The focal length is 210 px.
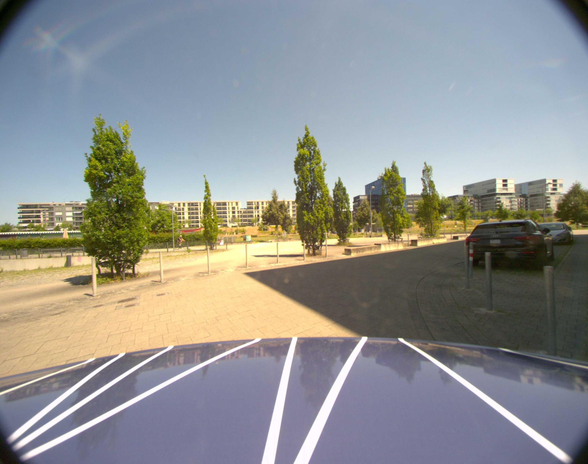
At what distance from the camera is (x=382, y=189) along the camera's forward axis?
17.7m

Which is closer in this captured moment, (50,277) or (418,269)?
(418,269)

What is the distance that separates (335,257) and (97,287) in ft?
33.8

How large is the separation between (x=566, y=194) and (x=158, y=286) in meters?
65.0

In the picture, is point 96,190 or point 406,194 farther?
point 406,194

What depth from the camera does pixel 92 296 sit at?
5.63 meters

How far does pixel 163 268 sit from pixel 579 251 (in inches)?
847

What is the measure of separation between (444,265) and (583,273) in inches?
132

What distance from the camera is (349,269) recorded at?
7.99 m

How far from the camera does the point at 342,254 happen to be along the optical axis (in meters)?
13.8

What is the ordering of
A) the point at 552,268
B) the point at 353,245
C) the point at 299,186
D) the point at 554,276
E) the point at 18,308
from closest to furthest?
1. the point at 18,308
2. the point at 554,276
3. the point at 552,268
4. the point at 299,186
5. the point at 353,245

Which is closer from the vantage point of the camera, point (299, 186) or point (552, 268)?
point (552, 268)

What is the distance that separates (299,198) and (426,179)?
17187mm

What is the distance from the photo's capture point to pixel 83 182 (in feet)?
21.1

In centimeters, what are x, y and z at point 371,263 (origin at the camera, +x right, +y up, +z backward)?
(349, -134, -945)

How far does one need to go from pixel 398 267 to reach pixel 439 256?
4415 millimetres

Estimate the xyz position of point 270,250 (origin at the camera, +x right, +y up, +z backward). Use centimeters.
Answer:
(-233, -150, -1931)

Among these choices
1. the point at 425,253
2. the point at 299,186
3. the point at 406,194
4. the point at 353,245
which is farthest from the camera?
the point at 353,245

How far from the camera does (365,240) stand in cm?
2807

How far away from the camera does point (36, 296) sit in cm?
584

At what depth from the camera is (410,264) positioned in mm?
8820

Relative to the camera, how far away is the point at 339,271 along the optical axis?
7.76 metres

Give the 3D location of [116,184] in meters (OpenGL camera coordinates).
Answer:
(-6.05, 1.69, -6.98)
